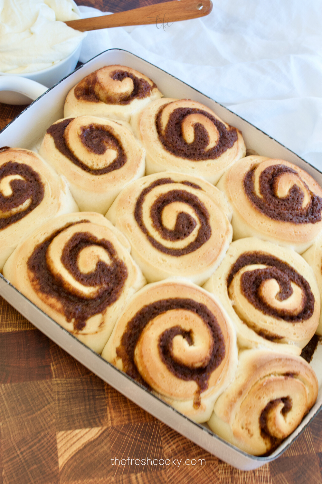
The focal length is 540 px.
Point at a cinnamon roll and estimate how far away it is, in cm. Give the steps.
Position in the image: (176, 345)
Endpoints: (136, 294), (216, 396)
Size in pixels = sqrt((216 - 136)**2 + (396 - 294)**2) = 130 px
Actual size ~ 8.3 cm
Depth = focal length * actual size / size in pixels = 540 * 8.3 / 130 = 34.5 cm
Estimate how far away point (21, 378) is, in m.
0.360
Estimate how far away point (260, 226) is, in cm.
39.3
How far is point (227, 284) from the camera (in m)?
0.372
